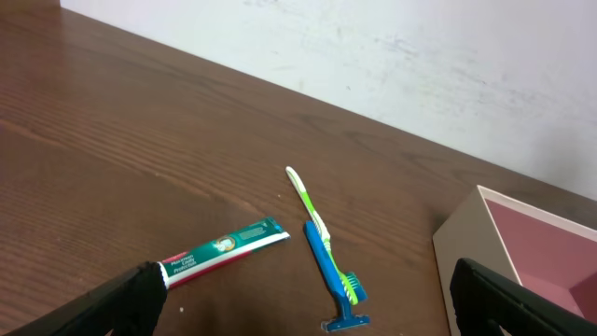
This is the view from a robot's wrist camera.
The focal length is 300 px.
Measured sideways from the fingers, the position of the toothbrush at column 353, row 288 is 5 cm to the right.
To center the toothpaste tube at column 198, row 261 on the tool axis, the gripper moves 8 cm to the left and 10 cm down.
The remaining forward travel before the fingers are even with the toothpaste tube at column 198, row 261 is 11 cm.
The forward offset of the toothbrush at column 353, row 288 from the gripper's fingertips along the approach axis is 13 cm.
